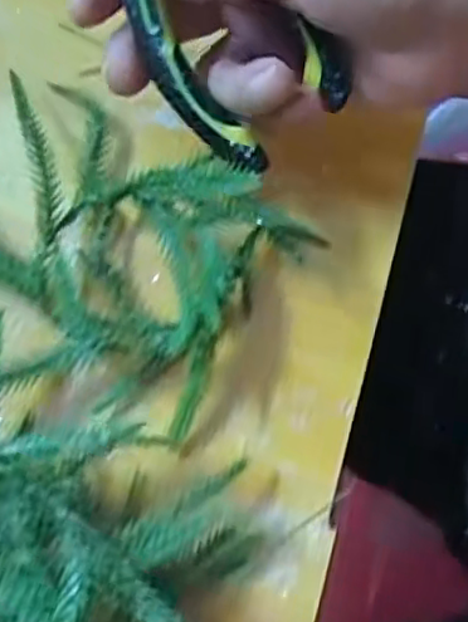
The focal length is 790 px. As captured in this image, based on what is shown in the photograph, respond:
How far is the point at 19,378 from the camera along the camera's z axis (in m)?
0.288

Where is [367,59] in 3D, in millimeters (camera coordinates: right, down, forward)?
(44, -82, 252)

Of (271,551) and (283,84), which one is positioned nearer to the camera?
(283,84)

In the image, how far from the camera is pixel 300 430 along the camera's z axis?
0.301 metres

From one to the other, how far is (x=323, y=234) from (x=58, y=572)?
0.153 meters

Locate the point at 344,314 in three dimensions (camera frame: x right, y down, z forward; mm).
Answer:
(43, 1, 308)

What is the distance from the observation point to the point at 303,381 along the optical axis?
30.4cm

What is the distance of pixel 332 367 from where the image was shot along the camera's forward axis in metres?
0.305

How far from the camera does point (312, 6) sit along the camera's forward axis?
0.233 m

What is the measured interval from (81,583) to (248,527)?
7.5 cm

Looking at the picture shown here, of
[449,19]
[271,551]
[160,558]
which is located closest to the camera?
[449,19]

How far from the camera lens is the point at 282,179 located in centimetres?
31.2

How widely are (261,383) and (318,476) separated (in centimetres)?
4.0

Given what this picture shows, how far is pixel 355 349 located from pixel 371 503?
20.0cm

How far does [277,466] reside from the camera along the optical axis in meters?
0.298

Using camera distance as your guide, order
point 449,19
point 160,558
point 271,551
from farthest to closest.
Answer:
1. point 271,551
2. point 160,558
3. point 449,19

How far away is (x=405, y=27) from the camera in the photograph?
23.8cm

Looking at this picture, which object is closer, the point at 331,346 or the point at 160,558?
the point at 160,558

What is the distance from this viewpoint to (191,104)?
257mm

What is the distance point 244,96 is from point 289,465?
5.33 inches

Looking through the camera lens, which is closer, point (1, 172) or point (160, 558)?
point (160, 558)

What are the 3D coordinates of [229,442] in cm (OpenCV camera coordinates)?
(-0.1, 4.8, 30.0)

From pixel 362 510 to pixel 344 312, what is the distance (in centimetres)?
20.9
